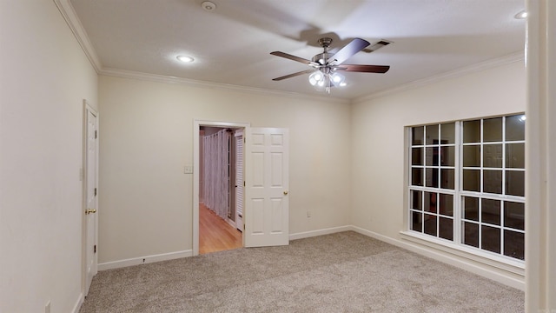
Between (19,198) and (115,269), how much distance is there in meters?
2.46

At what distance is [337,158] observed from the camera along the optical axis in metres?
5.32

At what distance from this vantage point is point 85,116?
2.78 m

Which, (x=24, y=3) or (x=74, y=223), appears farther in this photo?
(x=74, y=223)

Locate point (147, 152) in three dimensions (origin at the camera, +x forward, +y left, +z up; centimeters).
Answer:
(382, 180, 5)

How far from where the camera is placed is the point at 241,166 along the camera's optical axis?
5352mm

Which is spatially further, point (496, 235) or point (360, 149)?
point (360, 149)

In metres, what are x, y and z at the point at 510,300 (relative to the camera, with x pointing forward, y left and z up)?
(2.85, -2.38, -1.47)

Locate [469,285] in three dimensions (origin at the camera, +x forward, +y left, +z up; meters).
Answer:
(3.15, -2.17, -1.46)

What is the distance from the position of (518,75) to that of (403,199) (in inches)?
85.3

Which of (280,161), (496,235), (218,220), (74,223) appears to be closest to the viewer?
(74,223)

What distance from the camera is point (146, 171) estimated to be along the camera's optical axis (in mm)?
3822

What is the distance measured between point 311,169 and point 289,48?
8.47 feet

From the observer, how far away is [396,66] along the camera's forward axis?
3.51 meters

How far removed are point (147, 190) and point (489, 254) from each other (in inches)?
176

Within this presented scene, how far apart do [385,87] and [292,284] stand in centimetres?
329

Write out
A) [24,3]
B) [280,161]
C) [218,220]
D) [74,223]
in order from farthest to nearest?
1. [218,220]
2. [280,161]
3. [74,223]
4. [24,3]

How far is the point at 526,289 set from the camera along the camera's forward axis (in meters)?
0.35

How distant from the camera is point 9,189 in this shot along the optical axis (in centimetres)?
141

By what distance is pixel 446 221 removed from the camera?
13.2ft

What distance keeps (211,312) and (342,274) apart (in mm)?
1637

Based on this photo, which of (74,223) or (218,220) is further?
(218,220)

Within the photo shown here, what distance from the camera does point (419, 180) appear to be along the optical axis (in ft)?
14.4
